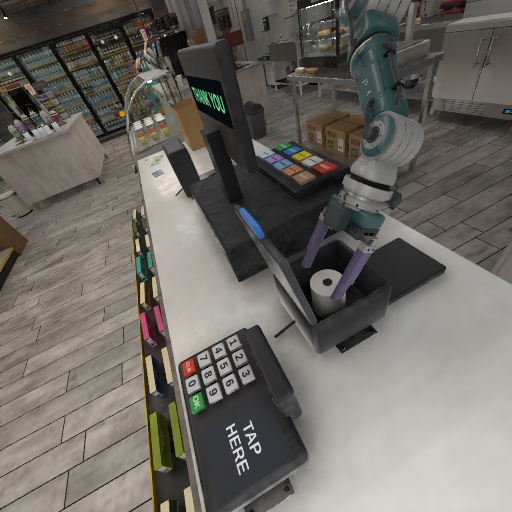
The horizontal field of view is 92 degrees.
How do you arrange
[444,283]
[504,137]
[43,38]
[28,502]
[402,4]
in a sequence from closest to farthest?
[402,4] < [444,283] < [28,502] < [504,137] < [43,38]

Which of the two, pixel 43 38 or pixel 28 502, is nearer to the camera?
pixel 28 502

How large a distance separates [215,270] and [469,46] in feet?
11.080

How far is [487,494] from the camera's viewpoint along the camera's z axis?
0.292 metres

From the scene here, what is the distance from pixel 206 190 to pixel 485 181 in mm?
2408

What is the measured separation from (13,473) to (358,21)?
7.456ft

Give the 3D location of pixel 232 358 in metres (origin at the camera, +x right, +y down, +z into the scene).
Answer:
(-0.043, 0.185, 0.445)

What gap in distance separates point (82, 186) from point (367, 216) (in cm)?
539.3

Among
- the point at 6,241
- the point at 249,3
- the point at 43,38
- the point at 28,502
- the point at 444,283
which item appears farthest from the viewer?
the point at 249,3

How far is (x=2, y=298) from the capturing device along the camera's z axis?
250.2cm

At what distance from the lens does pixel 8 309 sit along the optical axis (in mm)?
2345

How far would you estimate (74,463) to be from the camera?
1.267 m

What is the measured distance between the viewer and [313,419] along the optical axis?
1.262ft

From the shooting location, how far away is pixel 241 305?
22.57 inches

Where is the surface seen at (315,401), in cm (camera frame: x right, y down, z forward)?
(9.7, 23.7, 40.1)

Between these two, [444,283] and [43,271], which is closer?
[444,283]

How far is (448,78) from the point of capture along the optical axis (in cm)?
260.0

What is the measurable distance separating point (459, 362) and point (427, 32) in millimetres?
4575

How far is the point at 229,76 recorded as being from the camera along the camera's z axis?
1.310ft

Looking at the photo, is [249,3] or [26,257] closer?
[26,257]

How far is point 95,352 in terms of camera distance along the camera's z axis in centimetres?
173.7

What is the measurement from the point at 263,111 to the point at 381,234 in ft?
12.473

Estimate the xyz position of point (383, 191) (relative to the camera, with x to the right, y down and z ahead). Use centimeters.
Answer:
(16.9, -8.6, 32.6)
